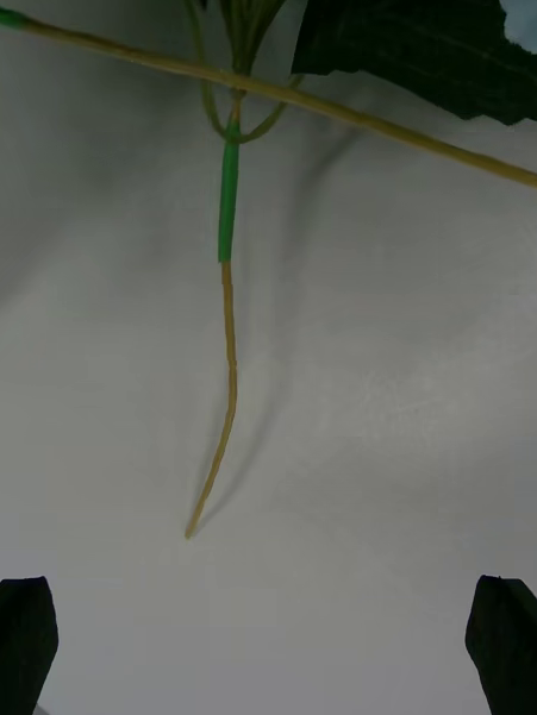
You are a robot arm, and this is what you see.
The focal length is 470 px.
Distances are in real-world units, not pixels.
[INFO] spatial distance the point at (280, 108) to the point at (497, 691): 14.6 cm
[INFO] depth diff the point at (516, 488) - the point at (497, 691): 8.1 cm
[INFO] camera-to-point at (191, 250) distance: 15.4 cm
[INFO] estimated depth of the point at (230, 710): 27.9 cm
